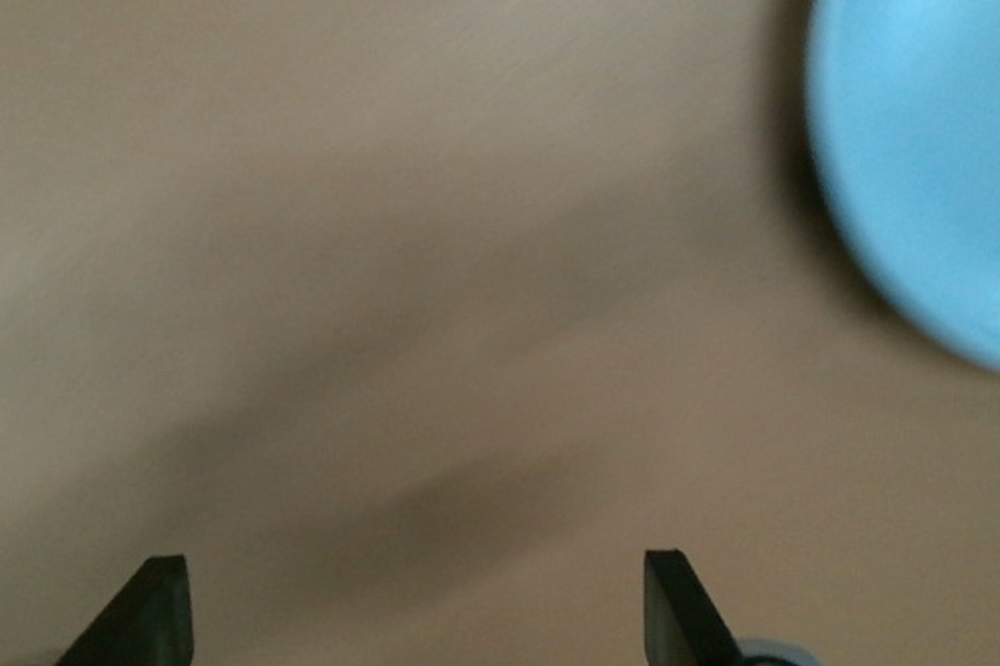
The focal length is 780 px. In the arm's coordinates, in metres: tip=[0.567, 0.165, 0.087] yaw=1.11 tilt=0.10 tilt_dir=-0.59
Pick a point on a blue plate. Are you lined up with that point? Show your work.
Blue plate: pixel (959, 4)
Going straight down, the gripper lands at: (437, 403)
Error right in the image ≈ 0.156 m
Error up in the image ≈ 0.123 m
Image right, in the arm's axes = (cos(yaw), sin(yaw)) = (cos(1.11), sin(1.11)) = (0.445, 0.896)
Image up, in the arm's axes = (-sin(yaw), cos(yaw)) = (-0.896, 0.445)
Move = error right * image right + error up * image up = 0.156 * (0.445, 0.896) + 0.123 * (-0.896, 0.445) = (-0.041, 0.195) m
Target = tip + move = (0.567, 0.165) + (-0.041, 0.195) = (0.526, 0.360) m
Length of the move = sqrt((-0.041)^2 + 0.195^2) = 0.199 m
Lined up (within 0.02 m)? 0.199 >= 0.02, so no
